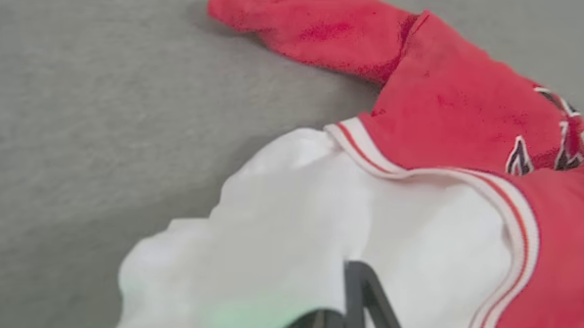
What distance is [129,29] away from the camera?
0.288m

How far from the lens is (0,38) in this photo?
25.6 centimetres

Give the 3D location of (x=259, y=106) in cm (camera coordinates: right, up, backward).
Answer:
(-1.8, 3.2, -29.4)

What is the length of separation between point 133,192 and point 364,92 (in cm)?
16.4

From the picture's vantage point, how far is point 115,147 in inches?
9.68

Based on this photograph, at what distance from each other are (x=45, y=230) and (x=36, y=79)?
0.261 feet

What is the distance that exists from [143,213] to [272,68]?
125 millimetres

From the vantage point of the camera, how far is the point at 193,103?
277mm

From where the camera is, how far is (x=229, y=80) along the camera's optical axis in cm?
29.5

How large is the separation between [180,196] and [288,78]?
108mm

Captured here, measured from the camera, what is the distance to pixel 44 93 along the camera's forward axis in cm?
24.8

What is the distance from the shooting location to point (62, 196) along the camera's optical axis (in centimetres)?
22.3

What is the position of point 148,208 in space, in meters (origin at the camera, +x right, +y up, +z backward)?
(-0.064, -0.021, -0.234)

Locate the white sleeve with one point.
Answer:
(267, 255)

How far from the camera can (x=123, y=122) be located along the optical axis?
25.6cm
